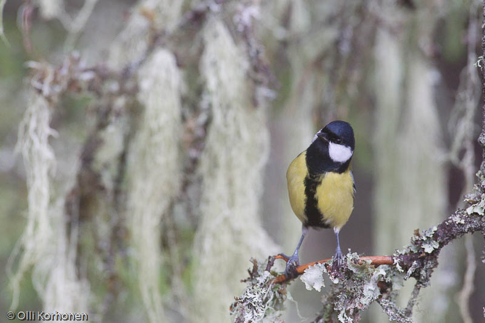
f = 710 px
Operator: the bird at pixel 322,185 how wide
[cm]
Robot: 4.8 centimetres
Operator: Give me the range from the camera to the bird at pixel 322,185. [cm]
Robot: 48.2 centimetres
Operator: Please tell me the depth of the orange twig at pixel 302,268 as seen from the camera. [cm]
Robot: 42.0 centimetres
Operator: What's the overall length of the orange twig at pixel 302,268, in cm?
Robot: 6.9 centimetres
